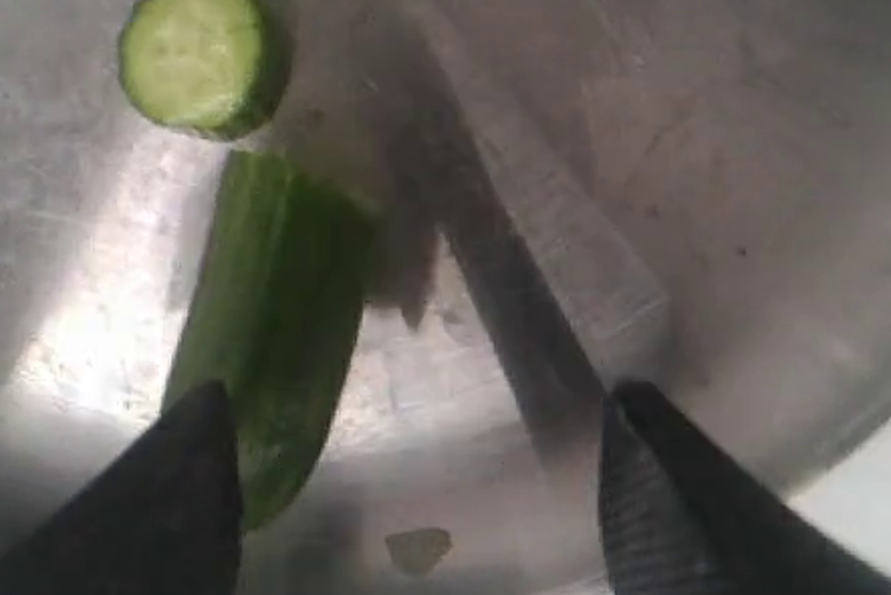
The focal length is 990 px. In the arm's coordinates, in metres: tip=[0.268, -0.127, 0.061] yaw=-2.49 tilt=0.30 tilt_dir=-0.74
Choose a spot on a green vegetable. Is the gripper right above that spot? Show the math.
Green vegetable: at (275, 315)
Spot straight below the gripper: (428, 370)
Gap right in the picture: about -0.020 m
Gap up in the picture: about 0.015 m
Picture right, in the arm's axes = (cos(yaw), sin(yaw)) = (cos(-2.49), sin(-2.49)) = (-0.795, -0.606)
Picture up, in the arm's axes = (-sin(yaw), cos(yaw)) = (0.606, -0.795)
Move = gap right * picture right + gap up * picture up = -0.020 * (-0.795, -0.606) + 0.015 * (0.606, -0.795) = (0.025, 0.000) m
Goal = tip + move = (0.268, -0.127) + (0.025, 0.000) = (0.293, -0.127) m
Length of the move = sqrt(0.025^2 + 0.000^2) = 0.025 m
Lined up (within 0.02 m)? 0.025 >= 0.02, so no
